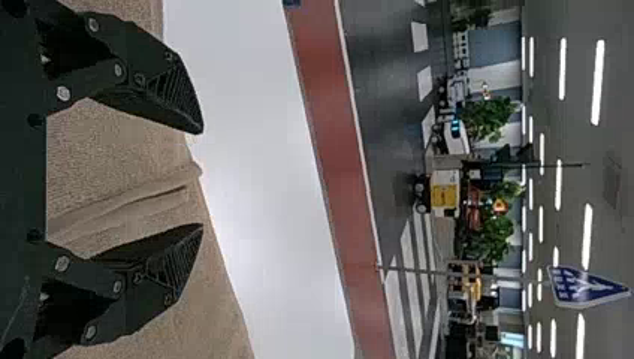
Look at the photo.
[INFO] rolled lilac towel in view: nope
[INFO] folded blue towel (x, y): no folded blue towel in this image
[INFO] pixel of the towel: (111, 160)
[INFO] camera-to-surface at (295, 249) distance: 0.49 m
